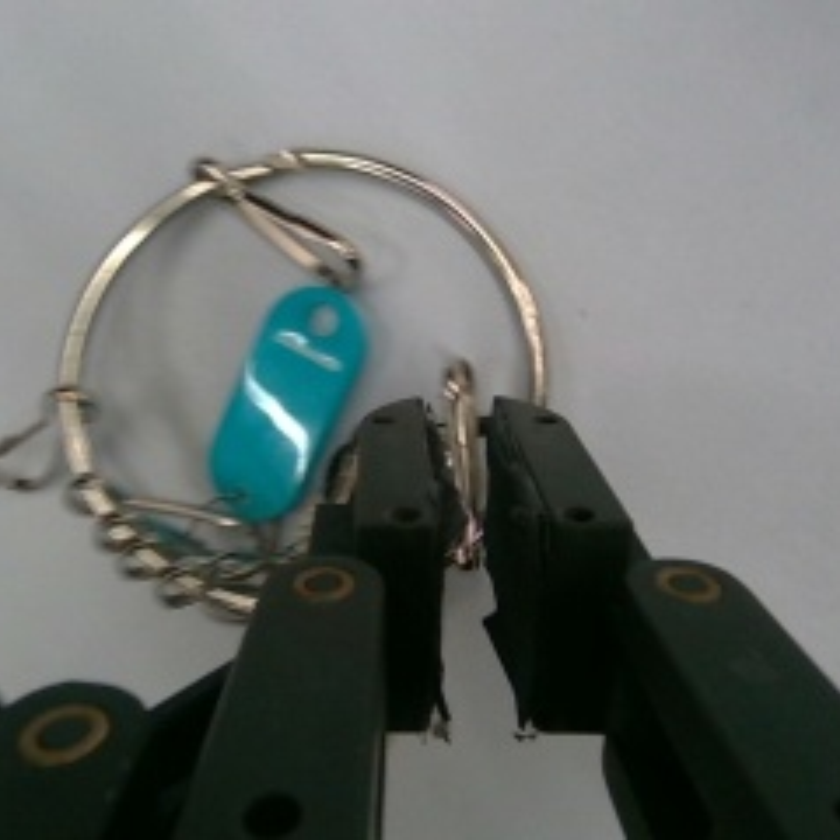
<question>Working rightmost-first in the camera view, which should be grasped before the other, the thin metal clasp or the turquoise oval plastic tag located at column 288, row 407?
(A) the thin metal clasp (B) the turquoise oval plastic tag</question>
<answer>(A)</answer>
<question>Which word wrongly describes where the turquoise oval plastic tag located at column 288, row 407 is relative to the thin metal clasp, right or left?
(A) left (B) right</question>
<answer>(B)</answer>
